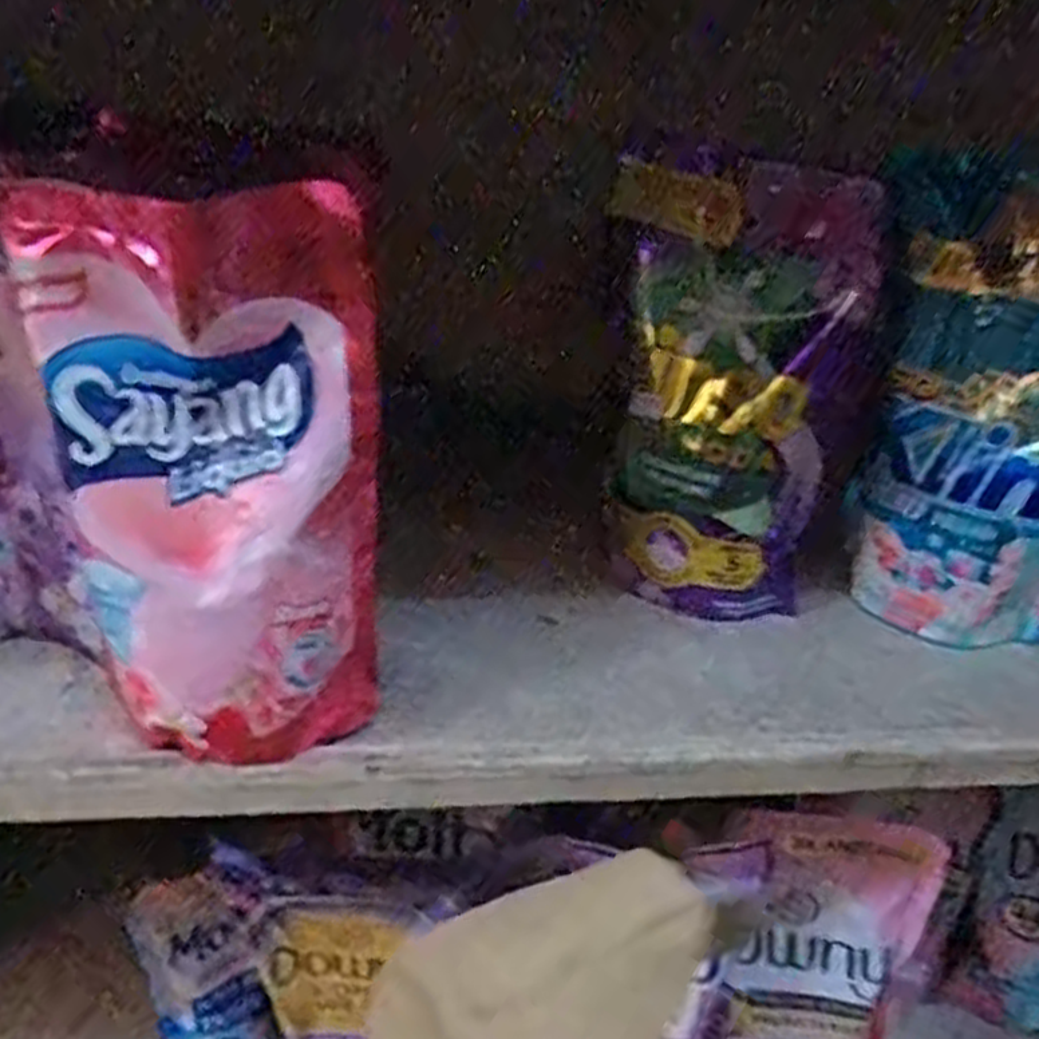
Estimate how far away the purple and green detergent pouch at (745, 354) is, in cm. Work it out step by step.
Opposite edges: (720, 149), (717, 621)
Actual size ≈ 23.8 cm
Size in pixels = √((720 − 717)² + (621 − 149)²) = 472 px
Focal length ≈ 1010 px
Distance from the camera = focal length × actual size / size in pixels = 1010 × 23.8 / 472 = 50.9 cm
